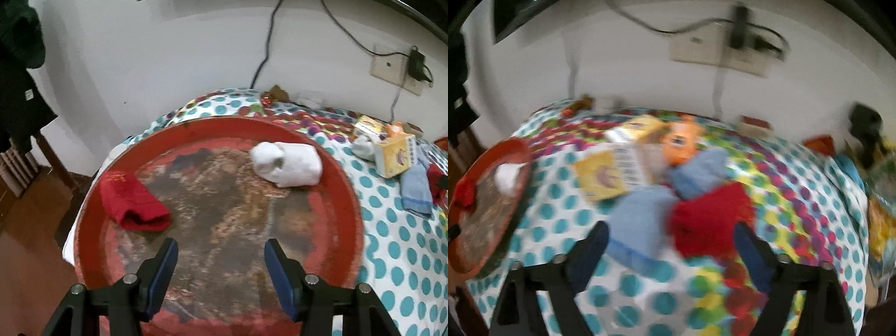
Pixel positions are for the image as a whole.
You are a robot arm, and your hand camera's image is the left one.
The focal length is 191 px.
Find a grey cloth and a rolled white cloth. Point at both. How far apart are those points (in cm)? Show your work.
Grey cloth: pixel (362, 147), depth ≈ 24.8 cm
Rolled white cloth: pixel (286, 164), depth ≈ 21.0 cm
Gap in the image plane ≈ 16.5 cm
Depth gap = 24.8 − 21.0 = 3.8 cm
Total distance = √(gap in the image plane² + depth gap²) = √(16.5² + 3.8²) = 16.9 cm
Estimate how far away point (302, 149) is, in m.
0.215
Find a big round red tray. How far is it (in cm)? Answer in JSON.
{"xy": [355, 199], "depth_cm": 16.8}
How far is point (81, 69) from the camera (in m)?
0.488
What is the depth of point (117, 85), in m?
0.527
